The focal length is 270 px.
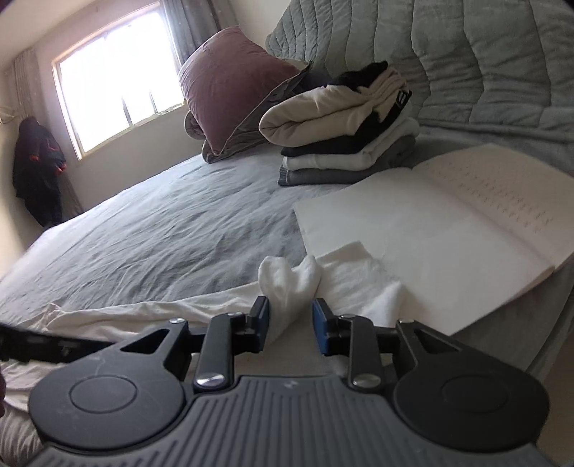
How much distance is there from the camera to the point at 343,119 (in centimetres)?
28.3

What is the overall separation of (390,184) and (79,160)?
2.972 meters

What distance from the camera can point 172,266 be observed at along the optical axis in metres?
0.293

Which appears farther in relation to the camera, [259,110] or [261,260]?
[259,110]

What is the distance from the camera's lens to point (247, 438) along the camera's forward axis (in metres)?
0.039

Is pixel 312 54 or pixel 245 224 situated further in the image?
pixel 312 54

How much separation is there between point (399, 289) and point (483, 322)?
58 mm

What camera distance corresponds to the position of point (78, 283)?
1.171ft

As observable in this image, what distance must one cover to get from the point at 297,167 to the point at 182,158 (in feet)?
7.755

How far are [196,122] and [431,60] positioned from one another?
0.902 meters

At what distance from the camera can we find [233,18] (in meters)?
1.914

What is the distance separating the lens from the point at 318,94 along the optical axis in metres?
0.293

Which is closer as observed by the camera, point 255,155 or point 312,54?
point 255,155

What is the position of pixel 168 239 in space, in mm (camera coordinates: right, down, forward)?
(-192, 1, 394)

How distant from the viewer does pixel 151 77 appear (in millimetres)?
2104

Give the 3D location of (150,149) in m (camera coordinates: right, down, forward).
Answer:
(-1.370, -0.881, 2.275)

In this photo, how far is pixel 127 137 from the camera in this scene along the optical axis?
216.1cm

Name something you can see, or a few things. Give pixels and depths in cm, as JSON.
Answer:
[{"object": "wide bed", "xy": [150, 230], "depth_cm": 47.6}, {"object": "white board", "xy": [430, 247], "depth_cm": 17.5}, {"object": "mauve pillow", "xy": [233, 86], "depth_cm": 75.4}]
